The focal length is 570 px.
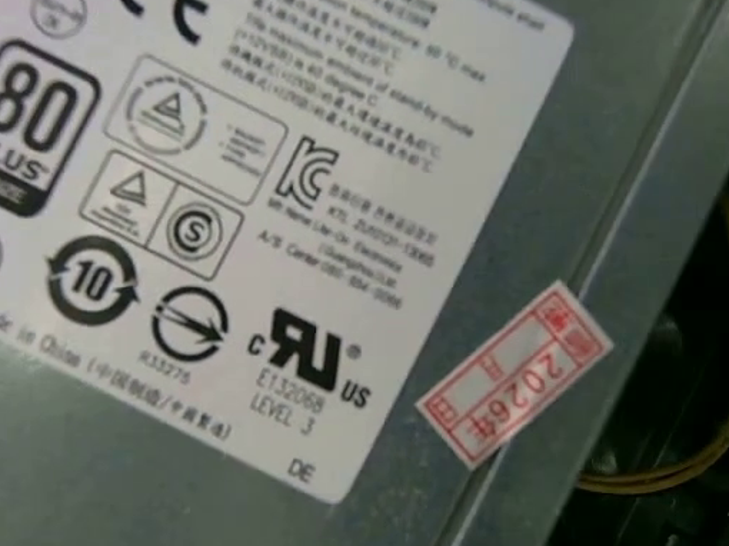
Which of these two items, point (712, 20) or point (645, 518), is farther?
point (645, 518)

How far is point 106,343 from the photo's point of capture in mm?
43

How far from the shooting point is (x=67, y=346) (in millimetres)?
42

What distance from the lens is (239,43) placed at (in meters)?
0.045

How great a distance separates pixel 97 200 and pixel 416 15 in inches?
1.15

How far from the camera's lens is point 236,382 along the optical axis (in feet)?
0.142

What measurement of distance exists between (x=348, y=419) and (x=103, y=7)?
3.8cm

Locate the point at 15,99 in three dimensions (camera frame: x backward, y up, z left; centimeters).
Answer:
(-4.3, 1.4, 2.7)

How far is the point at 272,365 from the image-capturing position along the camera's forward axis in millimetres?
44

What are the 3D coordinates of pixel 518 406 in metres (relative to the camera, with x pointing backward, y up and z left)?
(-0.045, -0.011, -0.012)

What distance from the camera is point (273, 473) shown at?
0.142 feet

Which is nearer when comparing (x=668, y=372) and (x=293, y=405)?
(x=293, y=405)

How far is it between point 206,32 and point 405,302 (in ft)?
0.087

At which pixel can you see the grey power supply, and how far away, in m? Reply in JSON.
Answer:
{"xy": [169, 232], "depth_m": 0.043}

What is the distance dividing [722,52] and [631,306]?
22 millimetres

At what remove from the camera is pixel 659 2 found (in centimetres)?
4.7

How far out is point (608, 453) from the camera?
20.2cm
